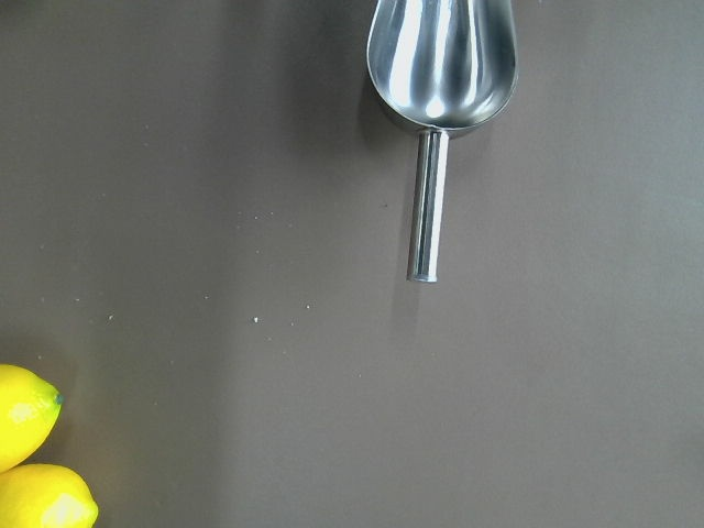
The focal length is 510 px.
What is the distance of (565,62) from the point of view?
14.49 inches

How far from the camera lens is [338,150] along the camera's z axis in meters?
0.356

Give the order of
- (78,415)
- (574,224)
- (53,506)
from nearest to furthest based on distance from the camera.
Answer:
(53,506) < (78,415) < (574,224)

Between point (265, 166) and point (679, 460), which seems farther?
point (679, 460)

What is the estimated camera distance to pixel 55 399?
318mm

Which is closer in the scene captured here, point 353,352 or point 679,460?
point 353,352

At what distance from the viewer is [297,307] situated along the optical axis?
1.169ft

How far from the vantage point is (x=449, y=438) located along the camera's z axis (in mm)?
369

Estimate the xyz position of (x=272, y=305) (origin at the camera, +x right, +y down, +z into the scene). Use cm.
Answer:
(-5.7, 3.0, 35.5)

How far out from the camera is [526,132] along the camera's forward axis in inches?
14.44

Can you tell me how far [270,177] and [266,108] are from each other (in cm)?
4.8

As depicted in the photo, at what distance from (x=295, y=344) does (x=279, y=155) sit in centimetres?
13.2

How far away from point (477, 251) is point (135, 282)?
0.240 metres

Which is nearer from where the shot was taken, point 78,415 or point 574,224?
point 78,415

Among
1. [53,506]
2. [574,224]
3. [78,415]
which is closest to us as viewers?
[53,506]

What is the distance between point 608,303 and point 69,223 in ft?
1.264

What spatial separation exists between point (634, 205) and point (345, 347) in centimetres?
23.7

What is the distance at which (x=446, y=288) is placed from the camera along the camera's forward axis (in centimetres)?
36.5

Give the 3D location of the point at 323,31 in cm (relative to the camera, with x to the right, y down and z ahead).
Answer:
(-2.0, -16.0, 35.2)

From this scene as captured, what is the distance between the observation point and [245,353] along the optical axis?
35.4cm

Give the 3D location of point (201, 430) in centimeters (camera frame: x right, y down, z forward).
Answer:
(-10.5, 11.7, 35.3)

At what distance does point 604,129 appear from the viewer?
14.64 inches

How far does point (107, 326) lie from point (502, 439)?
0.953 ft
